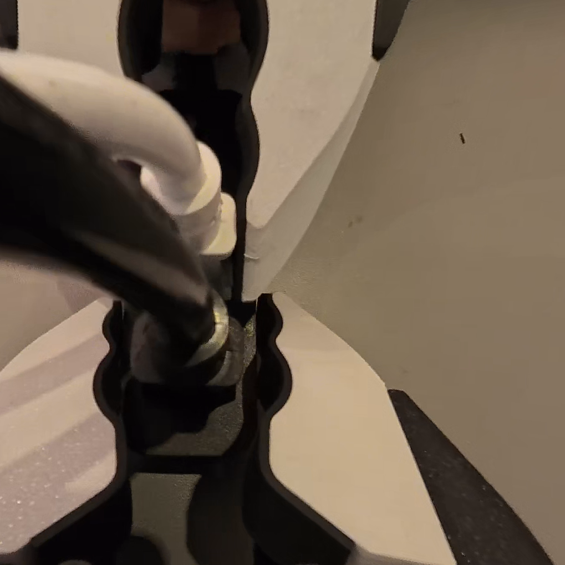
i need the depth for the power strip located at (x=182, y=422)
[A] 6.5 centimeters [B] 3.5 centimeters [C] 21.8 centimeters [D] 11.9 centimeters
[D]
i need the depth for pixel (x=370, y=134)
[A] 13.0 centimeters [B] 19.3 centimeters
[B]
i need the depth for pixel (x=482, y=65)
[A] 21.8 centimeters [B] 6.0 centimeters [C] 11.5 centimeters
[A]
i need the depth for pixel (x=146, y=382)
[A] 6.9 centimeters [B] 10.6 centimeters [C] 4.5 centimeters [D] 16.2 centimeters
[B]
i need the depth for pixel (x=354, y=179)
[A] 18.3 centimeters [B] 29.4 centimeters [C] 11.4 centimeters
[A]
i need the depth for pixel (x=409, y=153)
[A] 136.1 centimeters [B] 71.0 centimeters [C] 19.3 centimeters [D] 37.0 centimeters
[C]
